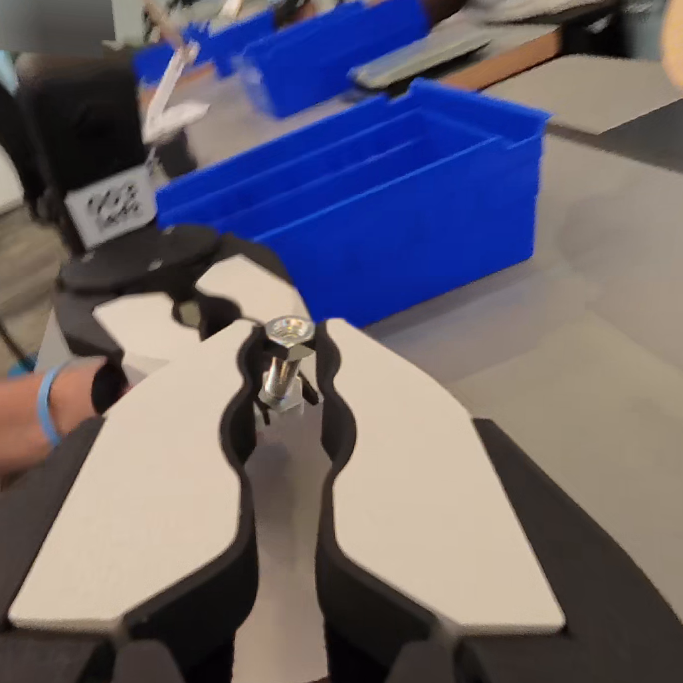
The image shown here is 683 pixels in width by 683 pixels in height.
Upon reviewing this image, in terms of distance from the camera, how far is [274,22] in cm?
119.0

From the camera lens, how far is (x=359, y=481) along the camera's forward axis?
82 mm

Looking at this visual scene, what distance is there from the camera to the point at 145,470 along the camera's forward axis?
79 millimetres

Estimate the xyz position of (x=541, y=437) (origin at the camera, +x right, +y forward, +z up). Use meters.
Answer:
(0.100, 0.286, -0.051)

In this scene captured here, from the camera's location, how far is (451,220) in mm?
375

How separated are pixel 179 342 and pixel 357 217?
0.198 metres

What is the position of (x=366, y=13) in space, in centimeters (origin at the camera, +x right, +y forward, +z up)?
(2.9, 87.0, 50.5)

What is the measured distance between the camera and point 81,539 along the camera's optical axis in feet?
0.222

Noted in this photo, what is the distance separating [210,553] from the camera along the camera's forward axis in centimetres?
6.8

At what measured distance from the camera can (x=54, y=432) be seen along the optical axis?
307 millimetres

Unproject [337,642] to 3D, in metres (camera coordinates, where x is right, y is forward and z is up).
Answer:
(-0.003, 0.224, -0.130)

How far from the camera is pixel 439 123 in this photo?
501 mm

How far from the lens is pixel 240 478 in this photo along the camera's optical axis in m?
0.080
